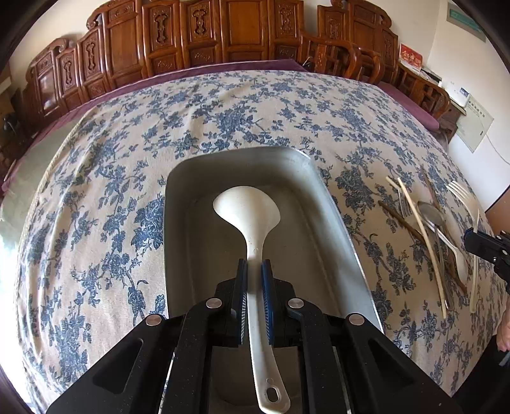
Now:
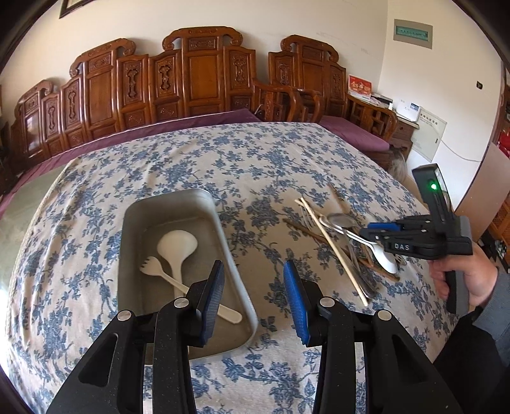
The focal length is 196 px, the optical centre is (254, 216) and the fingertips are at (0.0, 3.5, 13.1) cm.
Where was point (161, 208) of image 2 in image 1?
[223, 171]
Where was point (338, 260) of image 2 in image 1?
[430, 262]
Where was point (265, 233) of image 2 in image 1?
[364, 220]
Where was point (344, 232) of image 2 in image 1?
[434, 229]
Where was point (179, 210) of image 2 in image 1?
[250, 174]
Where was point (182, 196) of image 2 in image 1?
[258, 156]
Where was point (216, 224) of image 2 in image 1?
[315, 197]
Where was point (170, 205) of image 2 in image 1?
[237, 166]
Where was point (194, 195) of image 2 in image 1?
[277, 155]
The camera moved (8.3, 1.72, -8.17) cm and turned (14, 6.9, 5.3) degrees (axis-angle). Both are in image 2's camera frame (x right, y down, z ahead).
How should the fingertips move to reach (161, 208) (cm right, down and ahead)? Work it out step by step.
Match in image 1: (223, 171)
Lens distortion: too large to triangulate
Depth ≈ 26.2 cm
Right of the camera ≈ -13.5 cm
Down from the camera ≈ -1.2 cm
Offset = (right, down, depth) − fingertips = (-13.5, -1.2, 26.2) − (0.0, 3.5, 13.1) = (-13.5, -4.7, 13.1) cm
Between the fingers? no
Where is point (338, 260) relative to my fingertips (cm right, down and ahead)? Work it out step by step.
Match in image 1: (430, 262)
Lens distortion: too large to triangulate
Depth ≈ 25.6 cm
Right of the camera ≈ 11.8 cm
Down from the camera ≈ 6.2 cm
Offset = (right, down, depth) − fingertips = (11.8, 6.2, 25.6) − (0.0, 3.5, 13.1) = (11.8, 2.7, 12.5) cm
Between the fingers? no
